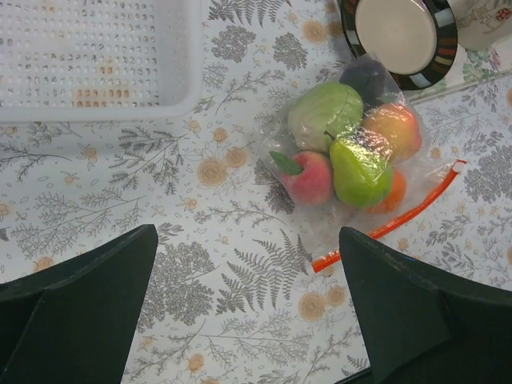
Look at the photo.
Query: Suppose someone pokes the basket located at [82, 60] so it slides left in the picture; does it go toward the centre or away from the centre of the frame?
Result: away from the centre
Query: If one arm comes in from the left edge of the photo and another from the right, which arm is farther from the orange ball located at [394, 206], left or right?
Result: left
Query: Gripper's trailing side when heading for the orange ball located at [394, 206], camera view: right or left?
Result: left
